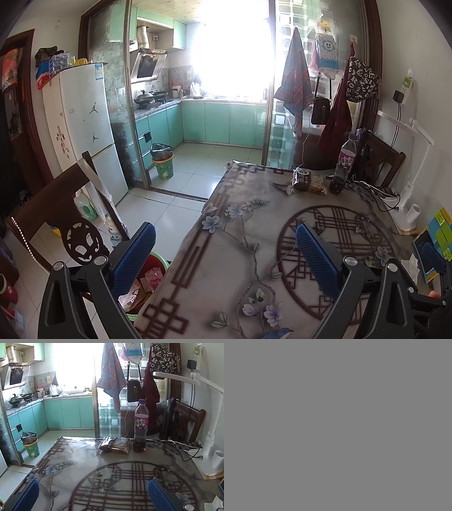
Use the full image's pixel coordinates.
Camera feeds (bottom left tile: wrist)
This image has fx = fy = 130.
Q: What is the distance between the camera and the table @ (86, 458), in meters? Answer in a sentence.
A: Looking through the camera, the table @ (86, 458) is about 0.607 m away.
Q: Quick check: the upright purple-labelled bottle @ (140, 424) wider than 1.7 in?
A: yep
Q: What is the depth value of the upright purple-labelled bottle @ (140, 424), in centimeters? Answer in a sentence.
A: The upright purple-labelled bottle @ (140, 424) has a depth from the camera of 54.9 cm.
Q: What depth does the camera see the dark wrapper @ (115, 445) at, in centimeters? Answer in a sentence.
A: The camera sees the dark wrapper @ (115, 445) at a depth of 62.9 cm.
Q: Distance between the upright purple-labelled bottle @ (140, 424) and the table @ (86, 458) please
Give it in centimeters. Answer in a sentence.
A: The vector from the upright purple-labelled bottle @ (140, 424) to the table @ (86, 458) has a length of 28.9 cm.
